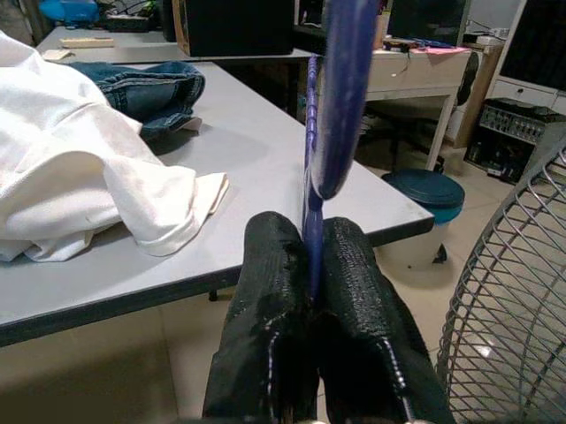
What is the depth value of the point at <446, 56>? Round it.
114 centimeters
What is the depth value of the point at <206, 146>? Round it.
40 centimeters
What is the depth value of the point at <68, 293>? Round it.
20 centimeters
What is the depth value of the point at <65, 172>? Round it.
21 centimeters
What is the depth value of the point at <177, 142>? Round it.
41 centimeters
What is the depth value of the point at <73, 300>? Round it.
19 centimeters
